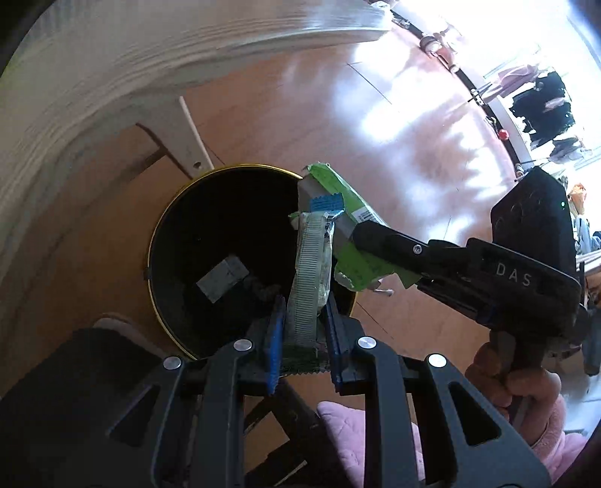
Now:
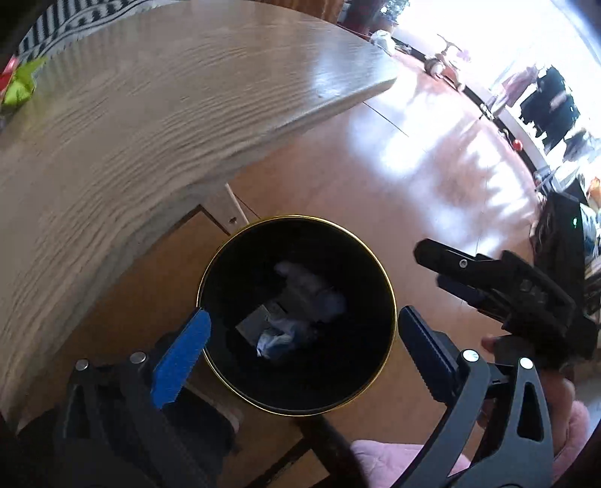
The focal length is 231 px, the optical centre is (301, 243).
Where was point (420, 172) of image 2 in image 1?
[399, 141]
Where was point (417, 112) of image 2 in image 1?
[405, 83]
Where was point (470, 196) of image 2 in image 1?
[447, 173]
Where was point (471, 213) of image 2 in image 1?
[446, 190]
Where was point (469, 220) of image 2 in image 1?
[443, 196]
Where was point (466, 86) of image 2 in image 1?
[459, 69]
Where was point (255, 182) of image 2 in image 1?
[225, 132]
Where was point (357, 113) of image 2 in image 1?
[342, 75]
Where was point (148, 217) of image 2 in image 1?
moved
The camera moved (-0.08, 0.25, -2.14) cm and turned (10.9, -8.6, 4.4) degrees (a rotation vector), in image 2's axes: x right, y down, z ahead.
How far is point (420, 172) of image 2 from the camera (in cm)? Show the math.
Match in image 1: (399, 141)
Lens distortion: too large to triangulate
Estimated depth ≈ 83.3 cm
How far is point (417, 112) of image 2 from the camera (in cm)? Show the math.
Match in image 1: (405, 83)
Lens distortion: too large to triangulate
Estimated depth ≈ 110.2 cm
